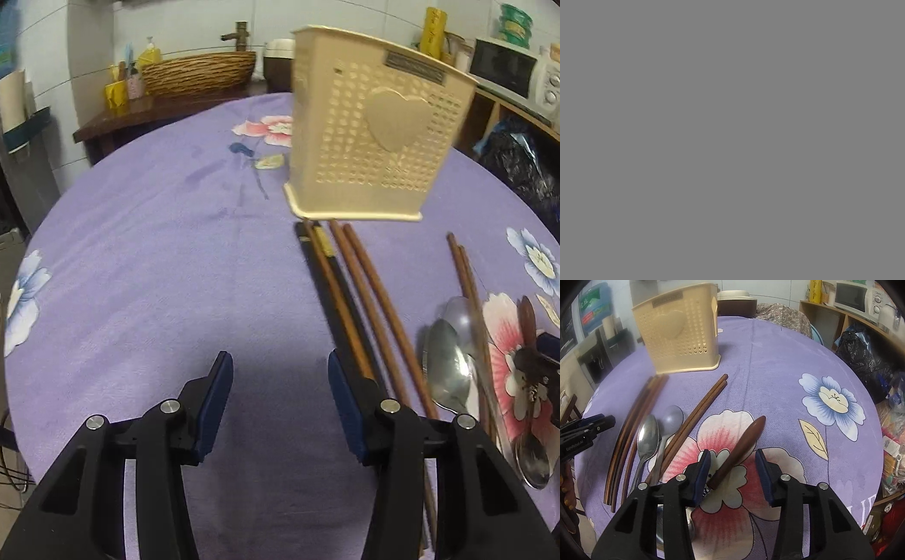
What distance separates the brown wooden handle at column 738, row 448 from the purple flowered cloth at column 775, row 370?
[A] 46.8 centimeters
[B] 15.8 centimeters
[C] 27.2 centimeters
[B]
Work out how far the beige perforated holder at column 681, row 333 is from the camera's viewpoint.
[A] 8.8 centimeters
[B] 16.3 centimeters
[B]
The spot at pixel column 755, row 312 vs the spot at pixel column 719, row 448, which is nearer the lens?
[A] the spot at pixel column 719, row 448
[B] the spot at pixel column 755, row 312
[A]
